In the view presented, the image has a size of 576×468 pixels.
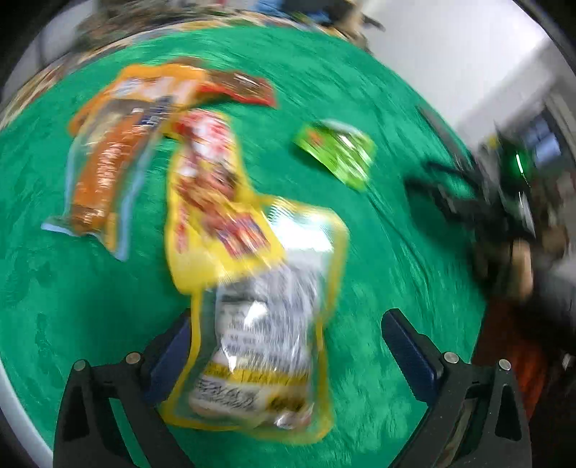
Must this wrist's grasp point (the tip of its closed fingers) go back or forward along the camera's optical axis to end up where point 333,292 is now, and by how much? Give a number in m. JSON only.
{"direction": "forward", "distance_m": 0.025}

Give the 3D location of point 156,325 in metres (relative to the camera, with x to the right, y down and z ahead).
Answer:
(-0.083, 0.049, 0.113)

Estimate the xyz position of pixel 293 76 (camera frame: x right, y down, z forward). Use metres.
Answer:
(0.003, -0.246, 0.249)

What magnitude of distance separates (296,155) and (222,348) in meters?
0.168

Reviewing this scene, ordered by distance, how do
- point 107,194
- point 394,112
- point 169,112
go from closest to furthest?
1. point 107,194
2. point 169,112
3. point 394,112

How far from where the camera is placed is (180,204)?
11.7cm

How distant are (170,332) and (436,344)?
23.1 cm

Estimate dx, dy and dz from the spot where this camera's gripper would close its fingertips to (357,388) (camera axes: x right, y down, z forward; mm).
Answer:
(50, 72, 7)

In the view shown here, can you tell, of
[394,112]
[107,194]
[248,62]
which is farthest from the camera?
[394,112]

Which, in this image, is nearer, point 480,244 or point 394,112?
point 480,244

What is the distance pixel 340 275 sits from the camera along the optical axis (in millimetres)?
164

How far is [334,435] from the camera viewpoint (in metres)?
0.119

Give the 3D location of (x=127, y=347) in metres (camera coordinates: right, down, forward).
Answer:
(-0.103, 0.064, 0.101)

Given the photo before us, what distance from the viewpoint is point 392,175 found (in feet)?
0.752

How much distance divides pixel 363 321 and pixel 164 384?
0.464ft

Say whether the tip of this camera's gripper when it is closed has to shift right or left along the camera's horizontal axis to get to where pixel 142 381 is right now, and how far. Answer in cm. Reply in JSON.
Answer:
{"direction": "left", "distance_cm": 5.2}

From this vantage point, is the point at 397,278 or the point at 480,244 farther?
the point at 480,244

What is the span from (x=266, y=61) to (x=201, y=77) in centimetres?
15.7

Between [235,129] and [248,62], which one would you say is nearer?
[235,129]

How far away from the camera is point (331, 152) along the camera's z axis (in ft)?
0.623

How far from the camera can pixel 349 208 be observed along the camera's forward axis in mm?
189

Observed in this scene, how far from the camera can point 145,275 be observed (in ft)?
0.396

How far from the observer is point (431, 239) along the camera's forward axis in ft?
0.718

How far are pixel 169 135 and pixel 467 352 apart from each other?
1.317 ft

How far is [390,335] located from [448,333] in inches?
6.16

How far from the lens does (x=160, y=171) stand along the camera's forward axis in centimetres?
14.6

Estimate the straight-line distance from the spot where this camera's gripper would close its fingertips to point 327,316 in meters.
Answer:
0.035
